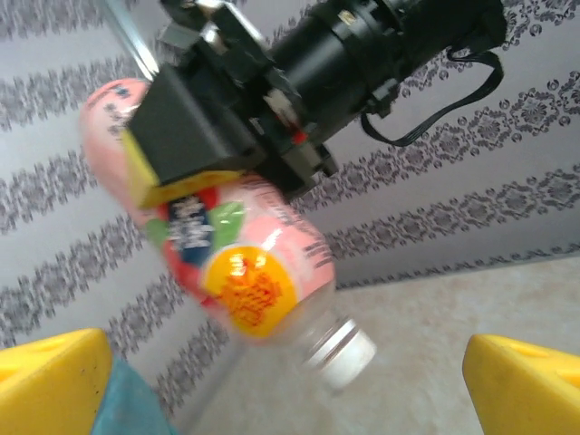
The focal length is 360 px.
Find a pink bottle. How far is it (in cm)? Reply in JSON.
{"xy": [236, 246], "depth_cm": 15.8}
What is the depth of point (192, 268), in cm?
16.5
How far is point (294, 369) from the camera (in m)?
0.620
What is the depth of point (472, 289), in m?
0.563
